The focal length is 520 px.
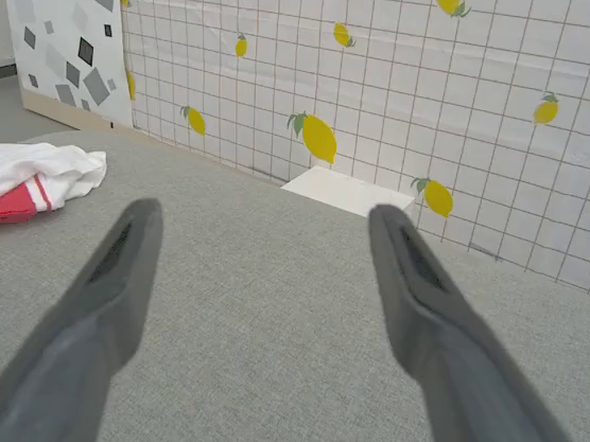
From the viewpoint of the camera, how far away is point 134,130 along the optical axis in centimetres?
137.2

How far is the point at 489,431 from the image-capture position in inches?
2.62

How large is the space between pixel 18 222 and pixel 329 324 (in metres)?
0.275

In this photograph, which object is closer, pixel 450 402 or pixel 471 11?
pixel 450 402

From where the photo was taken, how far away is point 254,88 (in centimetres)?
111.5

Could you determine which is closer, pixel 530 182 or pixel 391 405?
pixel 391 405

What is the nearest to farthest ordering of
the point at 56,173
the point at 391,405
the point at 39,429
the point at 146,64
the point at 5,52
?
1. the point at 39,429
2. the point at 391,405
3. the point at 56,173
4. the point at 146,64
5. the point at 5,52

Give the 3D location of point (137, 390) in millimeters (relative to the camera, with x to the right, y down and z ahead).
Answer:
(-88, 95, 296)

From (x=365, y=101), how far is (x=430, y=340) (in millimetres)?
945

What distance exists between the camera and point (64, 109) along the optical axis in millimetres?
1549

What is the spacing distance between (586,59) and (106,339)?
0.860m

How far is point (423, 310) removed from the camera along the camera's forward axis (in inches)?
3.28

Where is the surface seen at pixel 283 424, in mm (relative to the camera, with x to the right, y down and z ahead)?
(-6, 107, 287)

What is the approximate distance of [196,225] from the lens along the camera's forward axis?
450 millimetres

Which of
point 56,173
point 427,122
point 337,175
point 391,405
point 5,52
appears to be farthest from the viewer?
point 5,52

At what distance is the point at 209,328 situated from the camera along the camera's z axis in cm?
34.1

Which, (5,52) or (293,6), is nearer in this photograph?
(293,6)

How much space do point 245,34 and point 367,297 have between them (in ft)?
2.706

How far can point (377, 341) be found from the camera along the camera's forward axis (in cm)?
34.6

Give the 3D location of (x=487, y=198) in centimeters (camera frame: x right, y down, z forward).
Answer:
(33.3, -4.0, 94.5)

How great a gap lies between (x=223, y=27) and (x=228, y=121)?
0.216m

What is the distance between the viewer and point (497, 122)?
87.7 cm
